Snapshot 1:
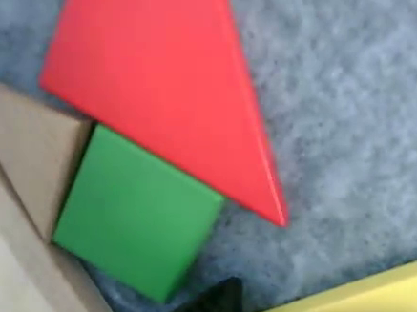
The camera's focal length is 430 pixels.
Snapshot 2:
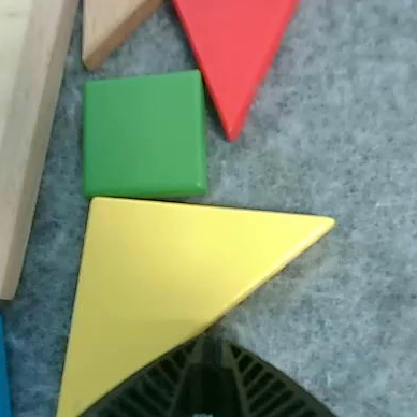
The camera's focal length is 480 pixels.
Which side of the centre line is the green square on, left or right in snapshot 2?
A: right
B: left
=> B
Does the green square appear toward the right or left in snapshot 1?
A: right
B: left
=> B
